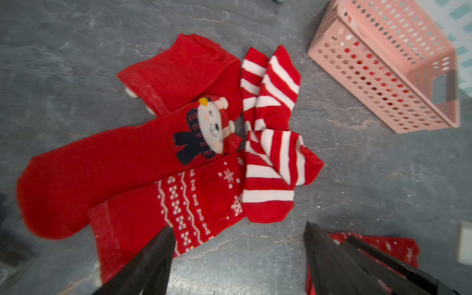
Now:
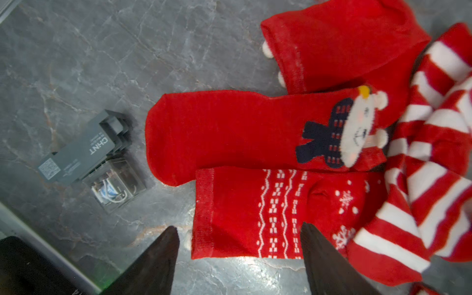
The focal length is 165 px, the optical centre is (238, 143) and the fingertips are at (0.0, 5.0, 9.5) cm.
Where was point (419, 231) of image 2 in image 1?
[279, 174]
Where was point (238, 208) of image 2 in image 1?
[141, 223]
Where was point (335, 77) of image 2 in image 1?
[187, 98]
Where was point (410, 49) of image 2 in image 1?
[226, 68]
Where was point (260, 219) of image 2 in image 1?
[167, 223]
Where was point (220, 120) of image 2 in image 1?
[102, 159]
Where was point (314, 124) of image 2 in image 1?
[180, 133]
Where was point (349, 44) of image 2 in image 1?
[189, 73]
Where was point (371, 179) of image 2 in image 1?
[241, 155]
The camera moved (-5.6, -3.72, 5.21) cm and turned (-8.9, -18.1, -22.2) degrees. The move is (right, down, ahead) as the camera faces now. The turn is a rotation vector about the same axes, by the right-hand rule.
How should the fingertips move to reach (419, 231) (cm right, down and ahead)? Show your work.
In image 1: (279, 174)
Lens distortion: small
Without the rotation = (279, 174) rotated by (8.9, 18.1, 22.2) degrees = (326, 176)
Shift in x = 326 - 419 = -93 px
Pixels from centre = 326 - 238 = 88 px
Depth = (focal length * move right - pixels from centre * move ahead) / shift = (165 * (-5.6) - 88 * 5.21) / (-93) = (-924 - 458.48) / (-93) = -1382.48 / (-93) = 14.9 cm
Right of the camera ≈ 16.3 cm
Down from the camera ≈ 7.6 cm
Offset = (right, down, depth) - fingertips = (16.3, 7.6, 14.9) - (0.0, 5.0, 9.5) = (16.3, 2.6, 5.4) cm
Between the fingers? no
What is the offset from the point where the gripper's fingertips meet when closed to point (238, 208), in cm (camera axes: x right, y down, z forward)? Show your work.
In image 1: (141, 223)
Lens distortion: small
Without the rotation = (141, 223) rotated by (8.9, 18.1, 22.2) degrees = (190, 160)
Shift in x = 190 - 238 = -48 px
Pixels from centre = 190 - 238 = -48 px
Depth = (focal length * move right - pixels from centre * move ahead) / shift = (165 * (-5.6) - (-48) * 5.21) / (-48) = (-924 - (-250.08)) / (-48) = -673.92 / (-48) = 14.0 cm
Right of the camera ≈ 0.0 cm
Down from the camera ≈ 5.2 cm
Offset = (right, down, depth) - fingertips = (0.0, 5.2, 14.0) - (0.0, 5.0, 9.5) = (0.0, 0.2, 4.5) cm
Between the fingers? no
